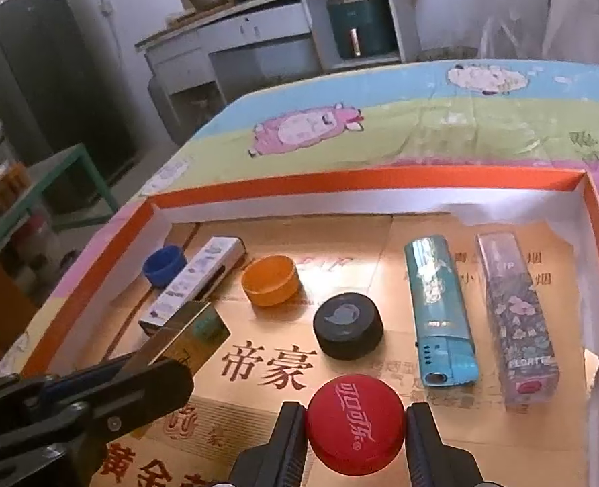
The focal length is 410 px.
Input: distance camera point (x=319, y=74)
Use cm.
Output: approximately 185.1 cm
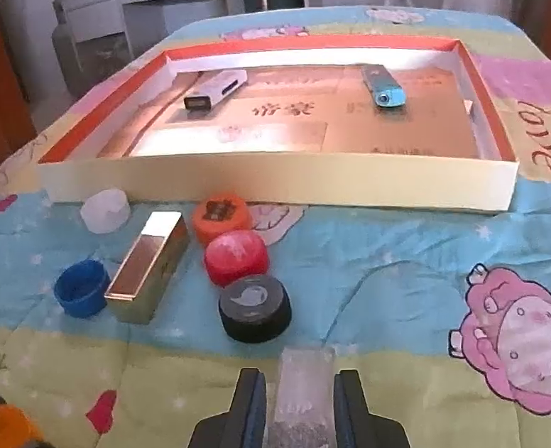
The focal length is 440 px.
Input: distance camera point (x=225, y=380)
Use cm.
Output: approximately 16.2 cm
